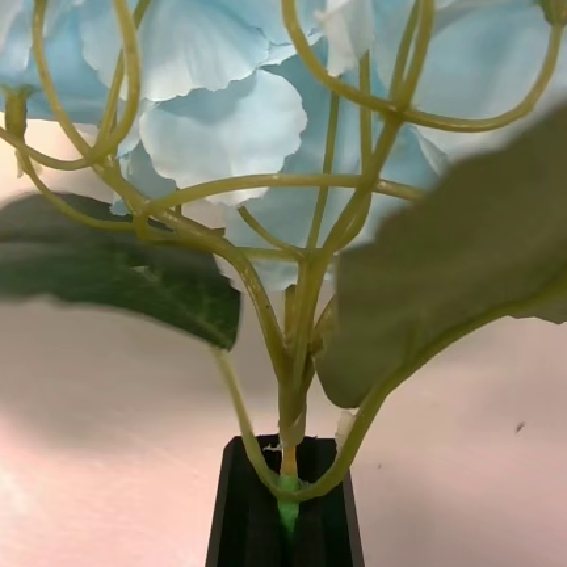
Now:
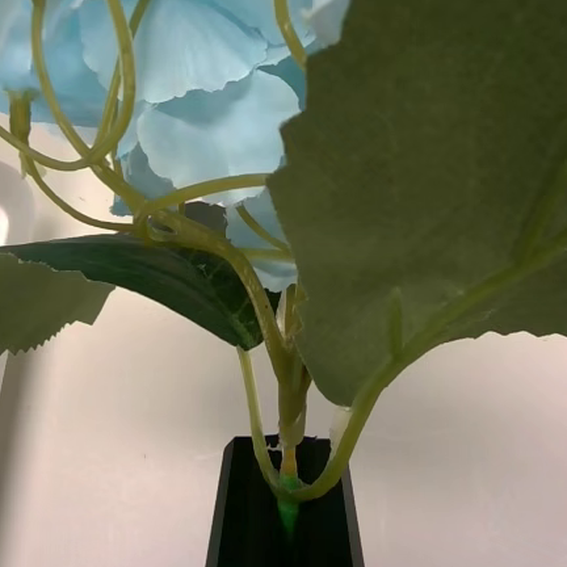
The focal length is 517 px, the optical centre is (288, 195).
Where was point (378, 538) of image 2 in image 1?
out of view
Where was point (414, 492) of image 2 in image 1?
out of view
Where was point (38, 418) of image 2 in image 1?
out of view
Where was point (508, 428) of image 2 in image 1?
[65, 348]
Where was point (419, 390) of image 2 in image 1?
out of view
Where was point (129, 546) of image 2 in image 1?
out of view
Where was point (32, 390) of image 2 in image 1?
out of view
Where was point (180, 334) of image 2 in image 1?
out of view
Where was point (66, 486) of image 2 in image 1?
out of view
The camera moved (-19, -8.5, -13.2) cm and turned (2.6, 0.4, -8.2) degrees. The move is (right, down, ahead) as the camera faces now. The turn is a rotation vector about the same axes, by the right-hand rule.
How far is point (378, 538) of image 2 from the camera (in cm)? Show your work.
Same point in image 1: out of view, so can't triangulate
Depth by eye ≈ 26.1 cm
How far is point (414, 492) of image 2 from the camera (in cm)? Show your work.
Same point in image 1: out of view, so can't triangulate
Depth by eye ≈ 26.7 cm
